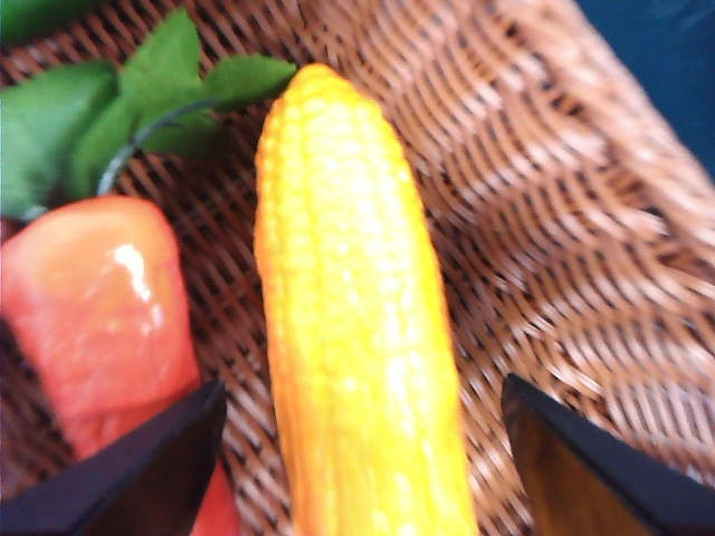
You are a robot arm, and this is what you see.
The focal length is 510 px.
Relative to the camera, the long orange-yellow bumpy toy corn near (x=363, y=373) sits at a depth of 4.5 inches.
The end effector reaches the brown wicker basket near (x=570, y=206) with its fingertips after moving 2.0 inches right, 1.6 inches up and 1.0 inches forward.
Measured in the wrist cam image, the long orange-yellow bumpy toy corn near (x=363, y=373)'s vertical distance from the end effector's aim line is 0.4 inches up.
